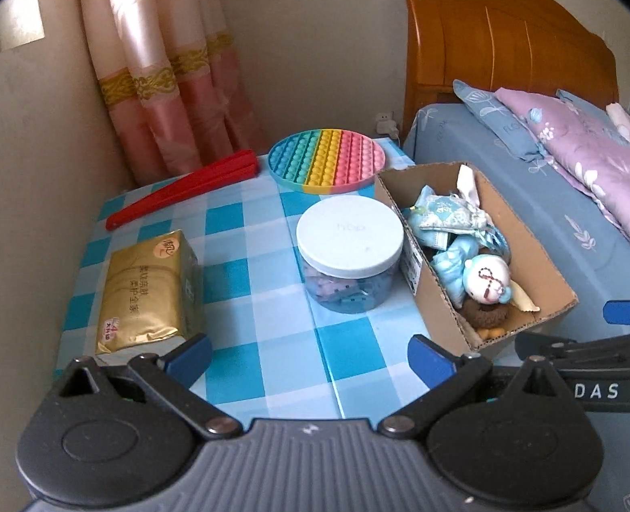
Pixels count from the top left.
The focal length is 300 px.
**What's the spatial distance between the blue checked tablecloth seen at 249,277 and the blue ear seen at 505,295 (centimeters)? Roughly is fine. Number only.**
27

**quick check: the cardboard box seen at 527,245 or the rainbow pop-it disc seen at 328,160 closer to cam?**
cardboard box

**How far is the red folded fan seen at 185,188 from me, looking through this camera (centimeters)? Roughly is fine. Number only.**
44

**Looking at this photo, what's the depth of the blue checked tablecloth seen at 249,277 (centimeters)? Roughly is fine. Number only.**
33

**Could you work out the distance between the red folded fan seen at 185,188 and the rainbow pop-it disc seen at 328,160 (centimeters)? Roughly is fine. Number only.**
24

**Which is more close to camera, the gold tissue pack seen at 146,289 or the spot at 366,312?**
gold tissue pack seen at 146,289

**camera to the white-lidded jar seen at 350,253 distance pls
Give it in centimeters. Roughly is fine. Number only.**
25

